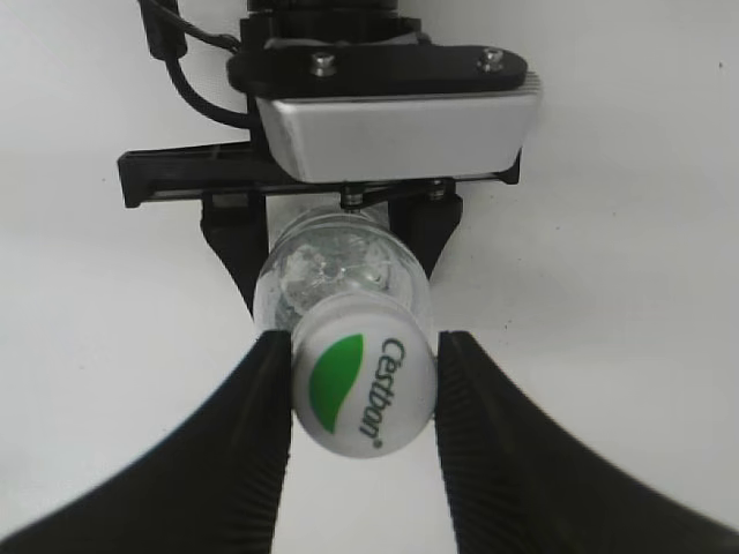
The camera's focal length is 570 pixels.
Measure how far the bottle is from the gripper's fingertips. Give it in mm. Number only. -> 13
How far is it from the fingertips to the white cap? Give it in mm. Number only. -> 11
